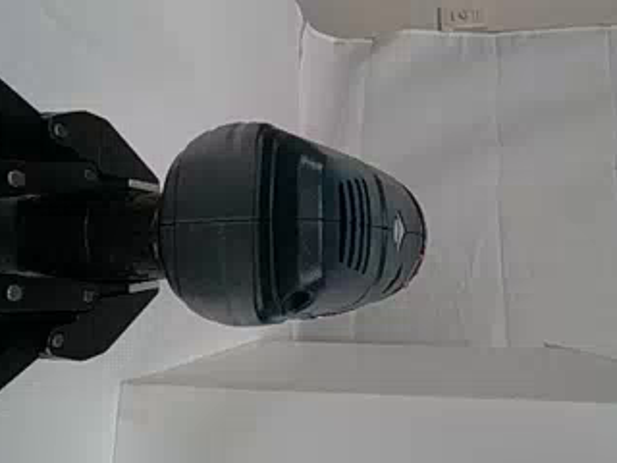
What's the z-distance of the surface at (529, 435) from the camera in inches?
8.7 inches
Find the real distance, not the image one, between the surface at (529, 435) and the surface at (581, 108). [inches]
32.2 inches
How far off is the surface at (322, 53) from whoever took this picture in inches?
36.0 inches
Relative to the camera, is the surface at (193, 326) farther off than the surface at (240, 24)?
no
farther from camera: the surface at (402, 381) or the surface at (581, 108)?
the surface at (581, 108)
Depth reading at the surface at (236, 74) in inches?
20.0 inches
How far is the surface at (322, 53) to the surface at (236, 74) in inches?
18.5 inches
